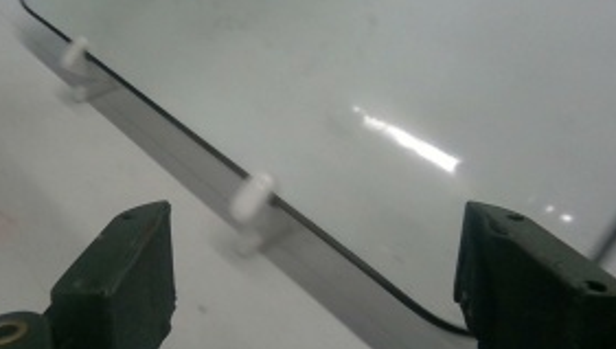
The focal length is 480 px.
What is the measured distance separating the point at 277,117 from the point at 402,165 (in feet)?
0.199

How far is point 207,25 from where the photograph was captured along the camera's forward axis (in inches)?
9.57

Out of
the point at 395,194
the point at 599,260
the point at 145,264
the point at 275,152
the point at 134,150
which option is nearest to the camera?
the point at 145,264

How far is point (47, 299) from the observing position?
0.191 m

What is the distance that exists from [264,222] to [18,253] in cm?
11.6

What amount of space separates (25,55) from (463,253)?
0.353 m

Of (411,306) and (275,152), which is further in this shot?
(275,152)

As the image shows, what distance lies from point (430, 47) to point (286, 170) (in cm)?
7.3

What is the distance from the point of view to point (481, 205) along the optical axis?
10.0 centimetres

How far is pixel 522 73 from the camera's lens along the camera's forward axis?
0.554 feet

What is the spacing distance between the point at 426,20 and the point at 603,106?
6.9 cm

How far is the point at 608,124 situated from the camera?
154 millimetres

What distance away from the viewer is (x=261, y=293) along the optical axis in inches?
7.84

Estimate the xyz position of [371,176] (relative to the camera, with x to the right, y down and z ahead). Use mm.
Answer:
(24, 1, 183)

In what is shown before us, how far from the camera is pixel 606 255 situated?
0.144 m

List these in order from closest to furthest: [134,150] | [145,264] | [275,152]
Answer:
[145,264] → [275,152] → [134,150]

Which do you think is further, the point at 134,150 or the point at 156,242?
the point at 134,150

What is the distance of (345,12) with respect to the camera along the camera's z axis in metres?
0.208

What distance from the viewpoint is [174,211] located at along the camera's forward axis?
23.2 centimetres

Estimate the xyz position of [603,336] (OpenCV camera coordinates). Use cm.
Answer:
(4.3, 2.4, 7.1)

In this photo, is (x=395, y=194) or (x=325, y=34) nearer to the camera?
(x=395, y=194)

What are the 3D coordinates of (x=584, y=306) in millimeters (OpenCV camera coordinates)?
(40, 19, 71)

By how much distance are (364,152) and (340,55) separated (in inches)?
1.76
